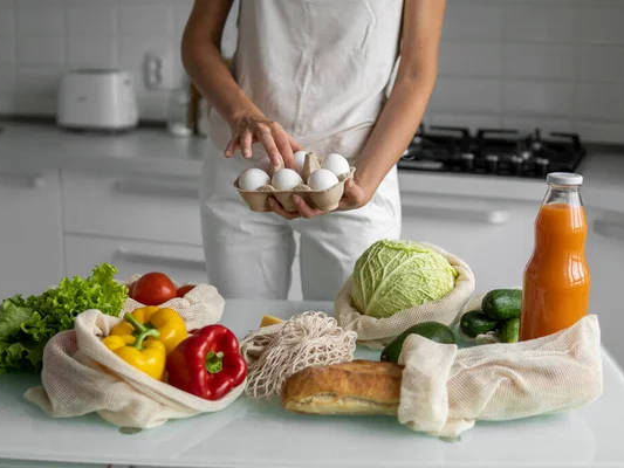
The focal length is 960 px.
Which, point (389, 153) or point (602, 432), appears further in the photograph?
point (389, 153)

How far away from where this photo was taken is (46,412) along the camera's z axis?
1.21 meters

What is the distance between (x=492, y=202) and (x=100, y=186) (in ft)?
3.70

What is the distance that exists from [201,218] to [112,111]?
1.25 metres

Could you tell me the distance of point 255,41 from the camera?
190 centimetres

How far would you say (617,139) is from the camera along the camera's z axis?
292 centimetres

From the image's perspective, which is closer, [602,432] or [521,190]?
[602,432]

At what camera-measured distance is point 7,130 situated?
3241 mm

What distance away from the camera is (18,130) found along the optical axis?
128 inches

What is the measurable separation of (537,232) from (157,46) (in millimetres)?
2191

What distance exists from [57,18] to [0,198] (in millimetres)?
768

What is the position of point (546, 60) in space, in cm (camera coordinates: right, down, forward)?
(71, -53, 293)

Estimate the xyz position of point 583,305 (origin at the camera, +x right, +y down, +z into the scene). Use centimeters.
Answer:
(37, 10, 133)

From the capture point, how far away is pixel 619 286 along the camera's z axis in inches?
94.7

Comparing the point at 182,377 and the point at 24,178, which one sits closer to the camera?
the point at 182,377

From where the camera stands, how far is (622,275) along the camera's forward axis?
7.89 feet

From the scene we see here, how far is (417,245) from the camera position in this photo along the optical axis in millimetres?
1532

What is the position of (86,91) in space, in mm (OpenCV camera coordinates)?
(-732, -461, 3117)

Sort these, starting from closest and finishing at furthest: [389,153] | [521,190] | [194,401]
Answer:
1. [194,401]
2. [389,153]
3. [521,190]

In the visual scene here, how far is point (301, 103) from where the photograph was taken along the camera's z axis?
1893 millimetres

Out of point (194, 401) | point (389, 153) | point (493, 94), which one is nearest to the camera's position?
point (194, 401)

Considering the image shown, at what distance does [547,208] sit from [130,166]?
1659mm

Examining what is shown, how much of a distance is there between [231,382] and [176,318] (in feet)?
0.38
